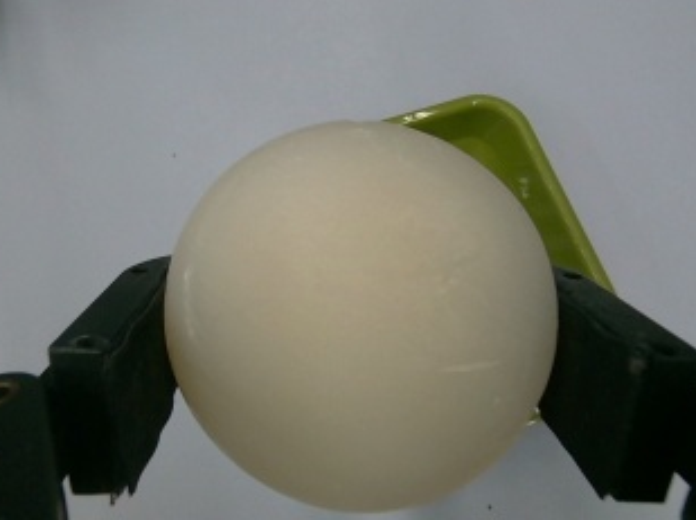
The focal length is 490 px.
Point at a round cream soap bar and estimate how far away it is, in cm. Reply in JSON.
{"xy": [363, 311], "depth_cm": 7.0}
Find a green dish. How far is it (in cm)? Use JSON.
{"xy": [480, 122], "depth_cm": 21.5}
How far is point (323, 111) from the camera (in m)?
0.25
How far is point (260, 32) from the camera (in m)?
0.27
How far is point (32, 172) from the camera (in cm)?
25.3
